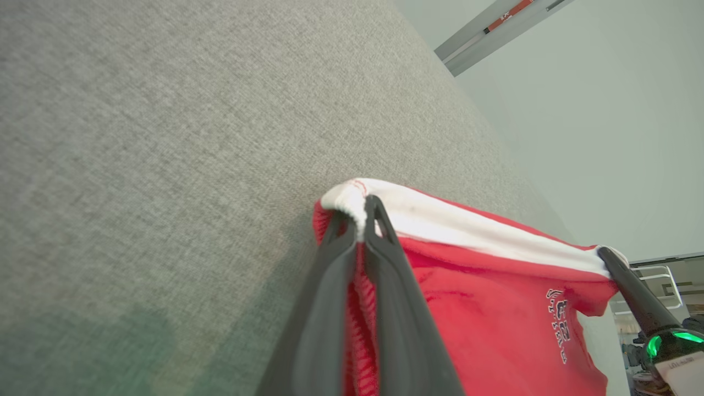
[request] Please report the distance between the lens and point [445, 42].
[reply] In this image, the depth of point [445, 42] is roughly 58.4 cm.
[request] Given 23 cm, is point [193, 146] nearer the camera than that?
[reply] Yes
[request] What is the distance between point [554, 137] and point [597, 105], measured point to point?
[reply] The distance separating point [554, 137] and point [597, 105] is roughly 10.8 cm.
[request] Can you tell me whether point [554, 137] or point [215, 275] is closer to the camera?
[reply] Of point [554, 137] and point [215, 275], the one in front from the camera's view is point [215, 275].
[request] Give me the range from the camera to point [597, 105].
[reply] The scene depth at point [597, 105] is 57.0 cm.
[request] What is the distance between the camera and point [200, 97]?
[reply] From where the picture was taken, point [200, 97] is about 10.6 cm away.
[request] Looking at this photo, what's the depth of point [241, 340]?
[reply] Point [241, 340] lies at roughly 9.1 cm from the camera.
